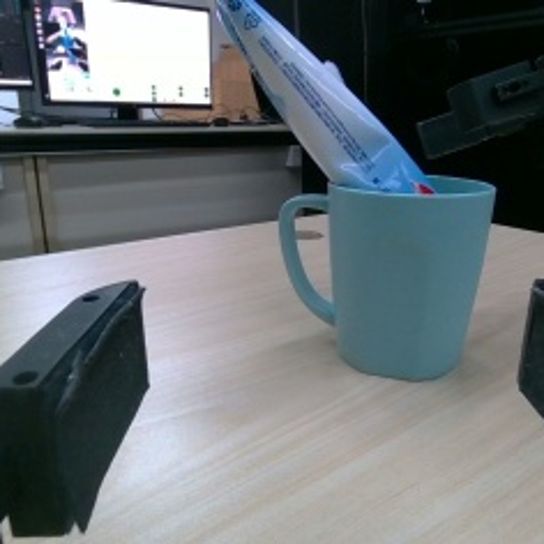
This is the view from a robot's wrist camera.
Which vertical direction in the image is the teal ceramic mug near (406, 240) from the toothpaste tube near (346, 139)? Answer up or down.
down
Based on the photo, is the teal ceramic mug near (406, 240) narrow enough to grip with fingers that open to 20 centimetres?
yes
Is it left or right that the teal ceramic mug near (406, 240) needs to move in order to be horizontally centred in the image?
left
